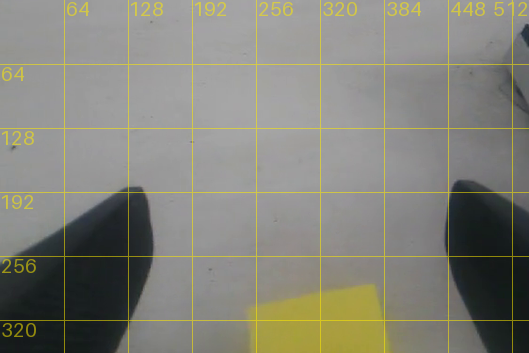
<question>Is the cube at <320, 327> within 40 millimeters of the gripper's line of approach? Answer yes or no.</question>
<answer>no</answer>
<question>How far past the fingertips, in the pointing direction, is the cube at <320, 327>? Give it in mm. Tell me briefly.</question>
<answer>54 millimeters.</answer>
